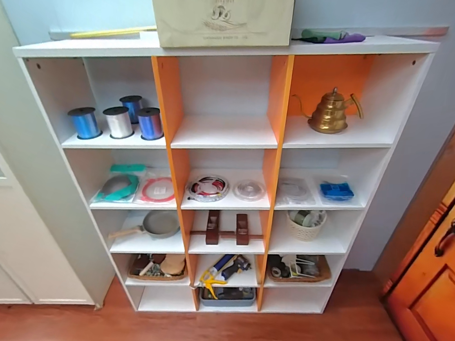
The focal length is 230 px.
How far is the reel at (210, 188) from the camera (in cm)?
109.8
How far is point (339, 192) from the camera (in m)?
1.032
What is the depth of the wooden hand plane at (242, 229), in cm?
124.5
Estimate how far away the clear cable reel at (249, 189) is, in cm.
109.3
